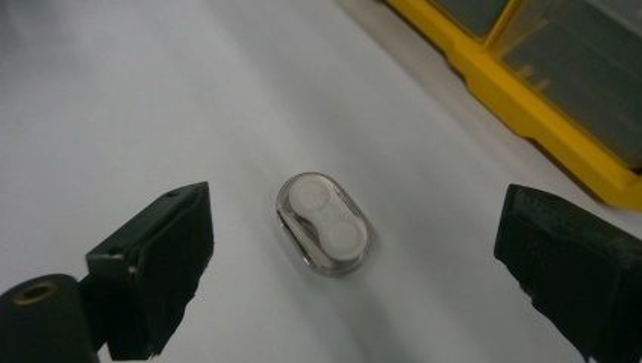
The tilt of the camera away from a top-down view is 24 degrees.
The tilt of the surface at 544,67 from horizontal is 89 degrees.
